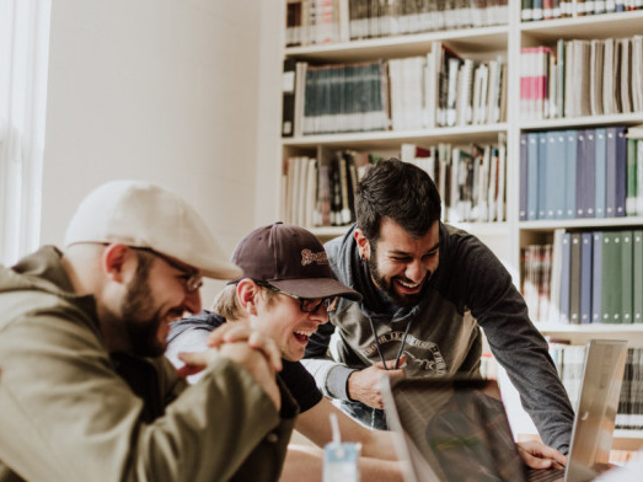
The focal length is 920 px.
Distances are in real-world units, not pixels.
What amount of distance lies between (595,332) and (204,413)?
8.68ft

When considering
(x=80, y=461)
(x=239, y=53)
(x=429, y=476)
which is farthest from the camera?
(x=239, y=53)

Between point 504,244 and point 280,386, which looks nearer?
point 280,386

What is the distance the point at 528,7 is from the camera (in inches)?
139

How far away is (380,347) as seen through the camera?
96.6 inches

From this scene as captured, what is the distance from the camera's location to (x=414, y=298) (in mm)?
2276

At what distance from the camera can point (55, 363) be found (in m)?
1.03

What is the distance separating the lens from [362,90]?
3.84m

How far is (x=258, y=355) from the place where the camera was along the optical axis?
1.11 meters

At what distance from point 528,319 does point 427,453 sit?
3.52 ft

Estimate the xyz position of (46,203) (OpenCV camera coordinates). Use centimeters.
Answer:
(-89, -12, 301)

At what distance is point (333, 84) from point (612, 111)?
3.81 feet

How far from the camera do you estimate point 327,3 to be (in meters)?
3.92

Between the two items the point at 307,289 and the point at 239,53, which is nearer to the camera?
the point at 307,289

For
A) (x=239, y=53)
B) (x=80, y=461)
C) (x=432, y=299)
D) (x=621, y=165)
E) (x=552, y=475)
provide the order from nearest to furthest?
1. (x=80, y=461)
2. (x=552, y=475)
3. (x=432, y=299)
4. (x=621, y=165)
5. (x=239, y=53)

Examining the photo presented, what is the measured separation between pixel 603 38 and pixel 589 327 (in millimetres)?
1162

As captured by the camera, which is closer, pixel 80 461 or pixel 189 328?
pixel 80 461

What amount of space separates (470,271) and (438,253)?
0.10m

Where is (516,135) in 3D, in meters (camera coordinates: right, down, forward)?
(0.75, -0.40, 3.51)

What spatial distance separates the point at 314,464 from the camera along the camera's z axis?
5.23 feet

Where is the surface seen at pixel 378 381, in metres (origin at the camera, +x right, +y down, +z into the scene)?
(0.13, 0.31, 2.04)

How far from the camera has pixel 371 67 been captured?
382cm

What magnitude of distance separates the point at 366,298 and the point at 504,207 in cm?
136
